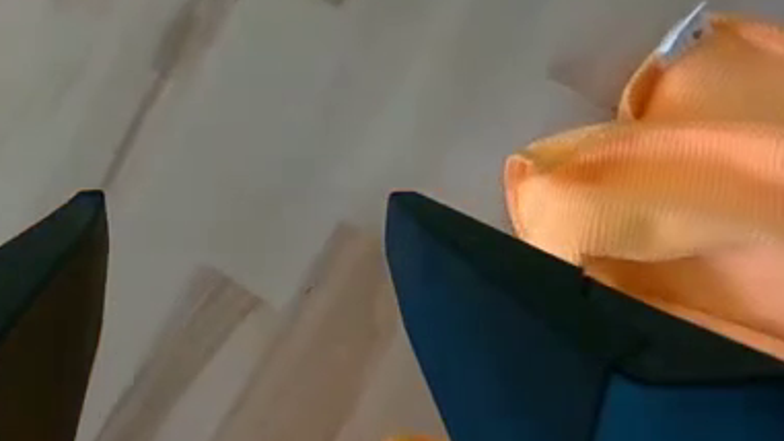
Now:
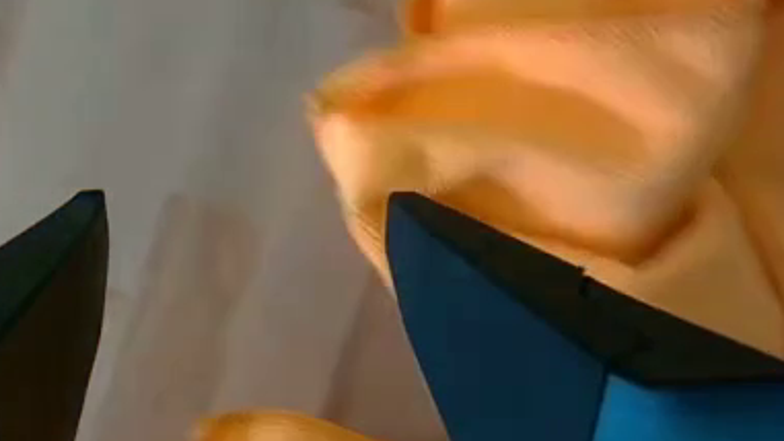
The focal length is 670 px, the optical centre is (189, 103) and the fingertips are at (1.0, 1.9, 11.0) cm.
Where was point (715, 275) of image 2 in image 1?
out of view
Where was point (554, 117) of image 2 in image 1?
[777, 212]
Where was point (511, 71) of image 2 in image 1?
[736, 163]
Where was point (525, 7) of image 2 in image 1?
[750, 110]
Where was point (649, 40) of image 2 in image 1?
out of view
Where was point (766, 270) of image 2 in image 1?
out of view
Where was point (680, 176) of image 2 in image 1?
out of view
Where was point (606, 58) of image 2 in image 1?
out of view
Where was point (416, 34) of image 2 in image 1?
[633, 116]
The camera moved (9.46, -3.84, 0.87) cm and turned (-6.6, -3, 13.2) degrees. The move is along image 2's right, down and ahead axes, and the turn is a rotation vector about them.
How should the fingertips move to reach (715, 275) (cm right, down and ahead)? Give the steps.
In image 1: out of view, so can't triangulate
Depth ≈ 18.5 cm
Right of the camera ≈ 14.7 cm
Down from the camera ≈ 4.8 cm
Offset = (right, down, depth) - fingertips = (14.7, 4.8, 18.5) - (1.0, 1.9, 11.0) = (13.7, 2.9, 7.5) cm
Would closing now pinch that exact spot? no
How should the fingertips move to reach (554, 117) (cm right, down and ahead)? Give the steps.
In image 1: (777, 212)
Lens distortion: small
Corrected for the turn = (777, 212) rotated by (6.6, 3, -13.2) degrees = (843, -9)
Disparity in x = 843 - 554 = 289 px
Pixels from centre = 843 - 189 = 654 px
Depth = (focal length · move right - pixels from centre · move ahead) / disparity = (670 · 9.46 - 654 · 0.87) / 289 = (6338.2 - 568.98) / 289 = 5769.22 / 289 = 20.0 cm
Right of the camera = (x - centre x) · depth / focal length = (554 - 189) · 20.0 / 670 = 10.9 cm
Down from the camera = (y - centre y) · depth / focal length = (117 - 103) · 20.0 / 670 = 0.4 cm
Offset = (right, down, depth) - fingertips = (10.9, 0.4, 20.0) - (1.0, 1.9, 11.0) = (9.9, -1.5, 9.0) cm
Would closing now pinch that exact spot? no
